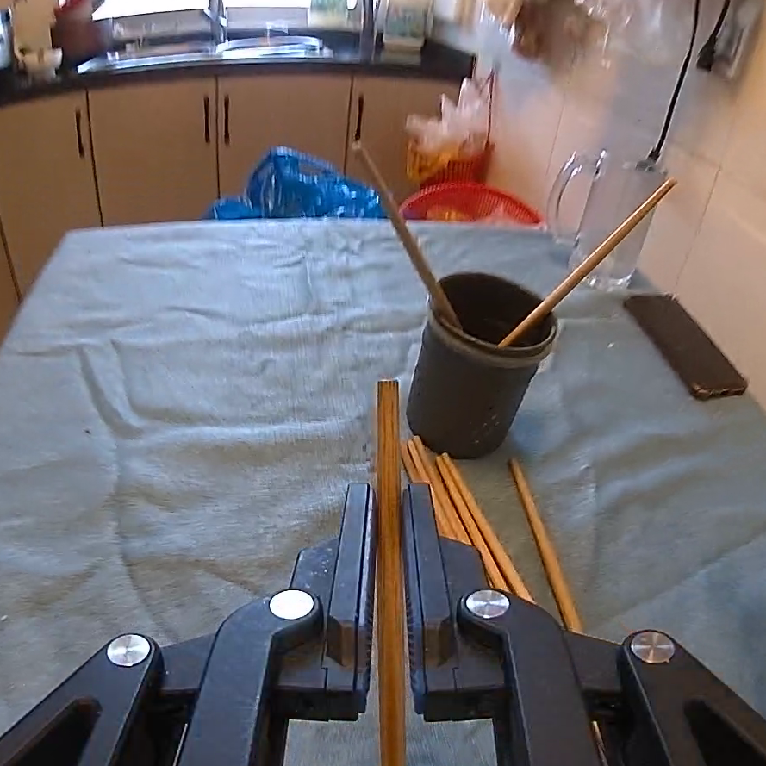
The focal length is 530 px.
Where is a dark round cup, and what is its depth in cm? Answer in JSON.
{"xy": [468, 389], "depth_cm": 31.7}
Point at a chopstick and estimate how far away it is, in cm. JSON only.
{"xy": [568, 283], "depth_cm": 32.0}
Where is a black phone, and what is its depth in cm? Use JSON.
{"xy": [697, 361], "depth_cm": 47.5}
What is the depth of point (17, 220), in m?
1.282
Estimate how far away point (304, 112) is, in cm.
132.9
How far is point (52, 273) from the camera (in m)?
0.467
